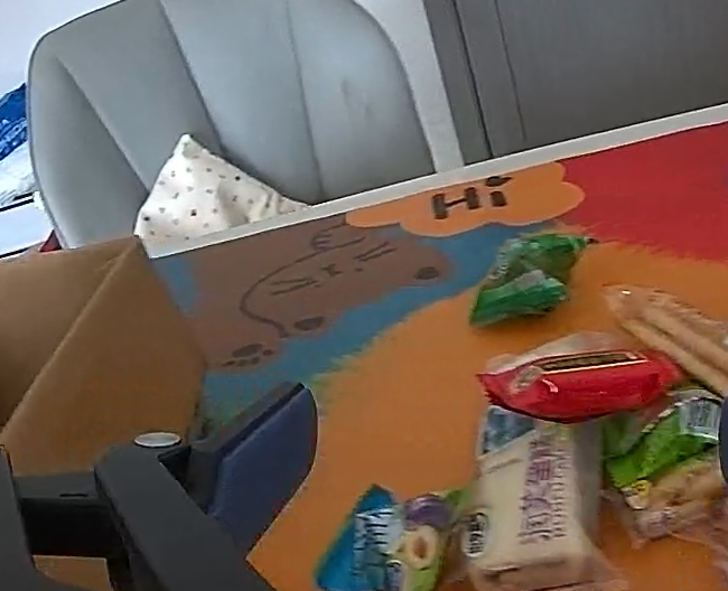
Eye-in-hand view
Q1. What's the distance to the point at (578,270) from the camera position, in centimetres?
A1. About 42.9 cm.

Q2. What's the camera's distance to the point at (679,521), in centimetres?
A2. That's 25.4 cm.

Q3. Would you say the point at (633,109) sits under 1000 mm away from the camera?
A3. no

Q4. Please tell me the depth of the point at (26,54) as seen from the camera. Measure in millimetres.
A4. 1997 mm from the camera.

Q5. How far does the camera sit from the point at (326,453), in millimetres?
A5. 364 mm.

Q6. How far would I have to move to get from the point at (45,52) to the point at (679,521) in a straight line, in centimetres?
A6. Looks like 88.5 cm.

